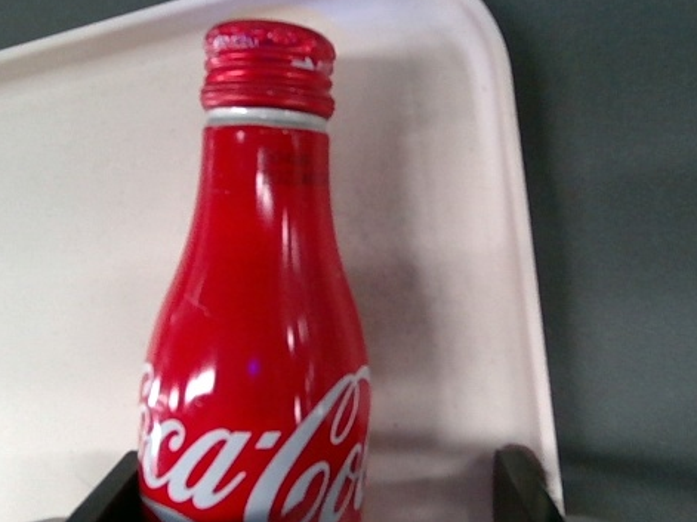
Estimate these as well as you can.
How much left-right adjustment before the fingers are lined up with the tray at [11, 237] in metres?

left 0.107 m

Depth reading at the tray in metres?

0.191 m

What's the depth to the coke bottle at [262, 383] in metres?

0.115 m

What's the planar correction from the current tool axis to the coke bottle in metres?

left 0.009 m, then up 0.034 m

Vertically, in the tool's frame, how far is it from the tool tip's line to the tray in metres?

up 0.058 m

